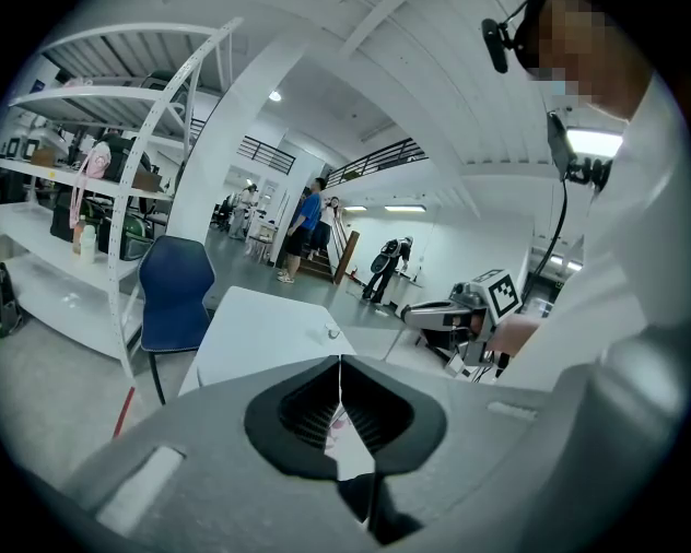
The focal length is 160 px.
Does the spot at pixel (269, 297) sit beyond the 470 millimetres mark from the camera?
yes

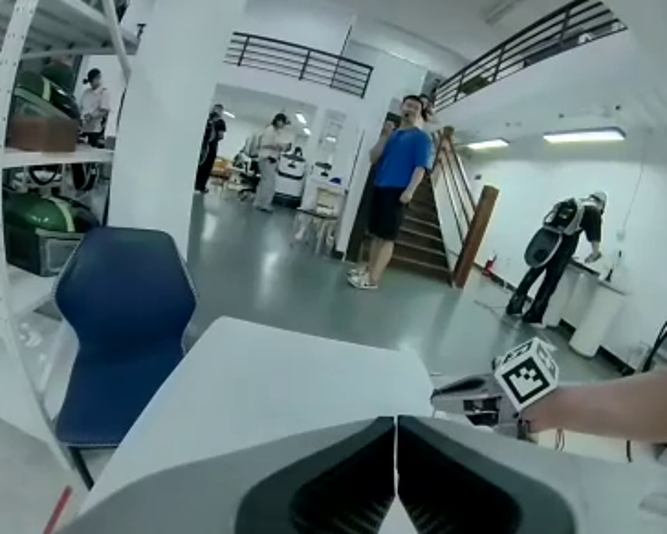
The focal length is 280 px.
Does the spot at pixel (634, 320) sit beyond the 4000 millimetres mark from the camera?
no

